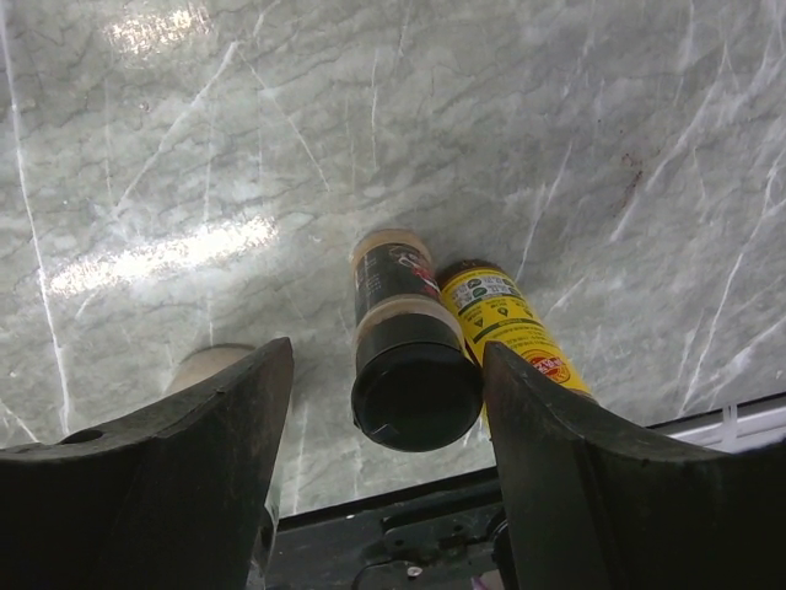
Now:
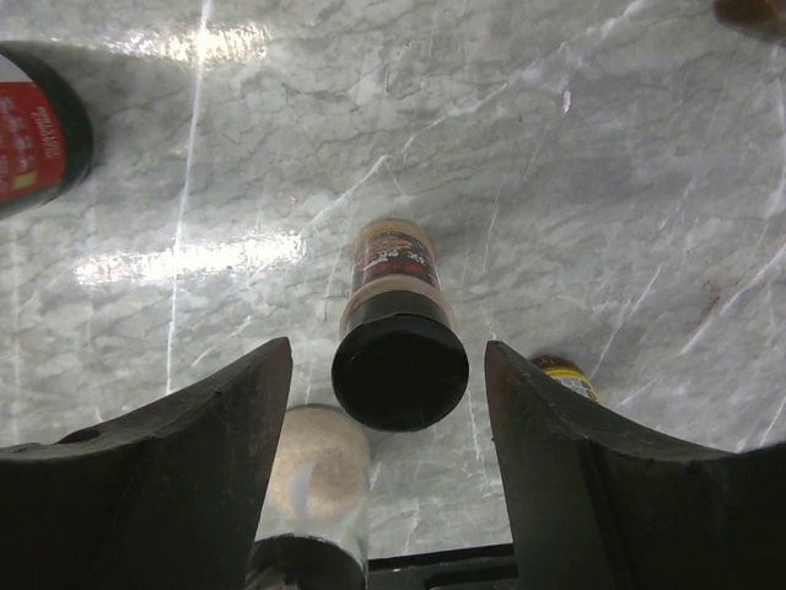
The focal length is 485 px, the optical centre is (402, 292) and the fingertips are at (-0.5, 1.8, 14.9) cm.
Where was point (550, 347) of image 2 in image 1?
[466, 248]
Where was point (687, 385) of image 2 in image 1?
[622, 276]
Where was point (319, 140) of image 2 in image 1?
[155, 31]
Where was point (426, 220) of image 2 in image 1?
[299, 116]
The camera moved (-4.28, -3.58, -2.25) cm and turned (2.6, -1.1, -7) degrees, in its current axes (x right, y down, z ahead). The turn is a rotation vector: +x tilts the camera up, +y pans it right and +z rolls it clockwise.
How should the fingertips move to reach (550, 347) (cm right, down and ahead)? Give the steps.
Match in image 1: (466, 248)
Lens distortion: small
With the camera's turn undone = (466, 248) rotated by (-2.6, 1.1, 7) degrees = (479, 279)
Disparity in x = 479 - 550 = -71 px
Pixels from centre = 479 - 402 = 77 px
Depth = (focal length · move right - pixels from centre · move ahead) / disparity = (485 · (-4.28) - 77 · (-2.25)) / (-71) = (-2075.8 - (-173.25)) / (-71) = -1902.55 / (-71) = 26.8 cm
Right of the camera = (x - centre x) · depth / focal length = (550 - 402) · 26.8 / 485 = 8.2 cm
Down from the camera = (y - centre y) · depth / focal length = (347 - 292) · 26.8 / 485 = 3.0 cm
Offset = (right, down, depth) - fingertips = (8.2, 3.0, 26.8) - (-0.5, 1.8, 14.9) = (8.7, 1.2, 11.9) cm
Between the fingers? no
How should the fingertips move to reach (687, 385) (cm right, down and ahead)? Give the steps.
Match in image 1: (622, 276)
Lens distortion: small
With the camera's turn undone = (622, 276) rotated by (-2.6, 1.1, 7) degrees = (632, 326)
Disparity in y = 326 - 385 = -59 px
Pixels from centre = 326 - 292 = 34 px
Depth = (focal length · move down - pixels from centre · move ahead) / disparity = (485 · (-3.58) - 34 · (-2.25)) / (-59) = (-1736.3 - (-76.5)) / (-59) = -1659.8 / (-59) = 28.1 cm
Right of the camera ≈ 16.7 cm
Down from the camera ≈ 5.4 cm
Offset = (right, down, depth) - fingertips = (16.7, 5.4, 28.1) - (-0.5, 1.8, 14.9) = (17.2, 3.6, 13.2) cm
Between the fingers? no
